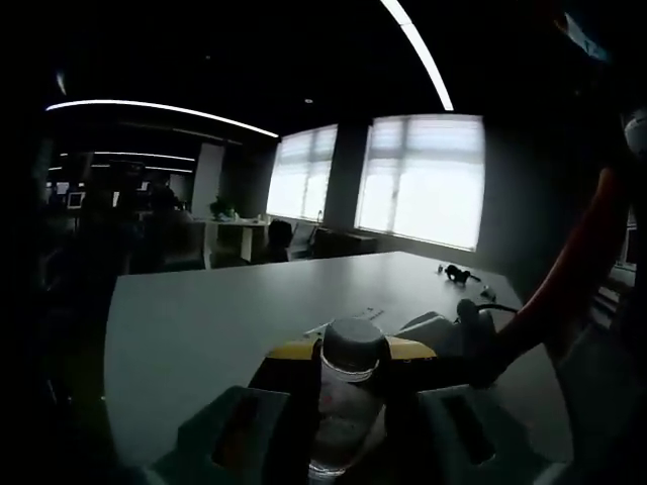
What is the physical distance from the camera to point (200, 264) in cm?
150.4

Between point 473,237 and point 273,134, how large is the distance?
4158 millimetres

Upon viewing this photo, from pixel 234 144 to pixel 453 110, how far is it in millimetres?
5320

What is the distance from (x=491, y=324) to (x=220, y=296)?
0.639 meters

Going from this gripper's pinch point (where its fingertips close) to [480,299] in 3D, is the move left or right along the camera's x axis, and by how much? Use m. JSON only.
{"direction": "right", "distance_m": 0.661}

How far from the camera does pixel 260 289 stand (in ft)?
2.184

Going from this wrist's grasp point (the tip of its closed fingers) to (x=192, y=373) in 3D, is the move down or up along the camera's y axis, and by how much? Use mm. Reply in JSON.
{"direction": "down", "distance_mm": 151}

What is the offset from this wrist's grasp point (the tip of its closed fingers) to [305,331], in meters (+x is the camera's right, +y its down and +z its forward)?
(-0.086, 0.140, 0.339)

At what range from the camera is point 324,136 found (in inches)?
141.81

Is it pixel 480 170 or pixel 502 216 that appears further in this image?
pixel 480 170

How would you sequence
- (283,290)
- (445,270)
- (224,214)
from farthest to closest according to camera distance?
(224,214) → (445,270) → (283,290)

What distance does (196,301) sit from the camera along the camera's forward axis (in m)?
0.471

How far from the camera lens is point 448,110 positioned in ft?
7.283

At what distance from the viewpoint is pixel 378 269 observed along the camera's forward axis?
1251 mm

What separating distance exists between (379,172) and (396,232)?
93.9 cm

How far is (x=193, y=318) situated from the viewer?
39.2 centimetres

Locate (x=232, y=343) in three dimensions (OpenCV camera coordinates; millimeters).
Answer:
(-224, 187, 355)

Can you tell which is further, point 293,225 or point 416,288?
point 293,225

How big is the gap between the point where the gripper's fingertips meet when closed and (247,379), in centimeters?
26.6

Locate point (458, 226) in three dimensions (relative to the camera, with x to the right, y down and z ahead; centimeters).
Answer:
(140.0, -27.7, 234.7)

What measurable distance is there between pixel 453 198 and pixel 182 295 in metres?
2.734

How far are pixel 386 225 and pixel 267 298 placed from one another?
8.267 ft

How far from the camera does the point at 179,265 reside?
1.336 metres

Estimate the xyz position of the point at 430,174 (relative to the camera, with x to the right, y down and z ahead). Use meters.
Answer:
(1.132, -0.988, 2.532)

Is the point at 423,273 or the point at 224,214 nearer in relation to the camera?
the point at 423,273

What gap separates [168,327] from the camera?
0.321 m

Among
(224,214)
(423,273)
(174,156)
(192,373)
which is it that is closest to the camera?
(192,373)
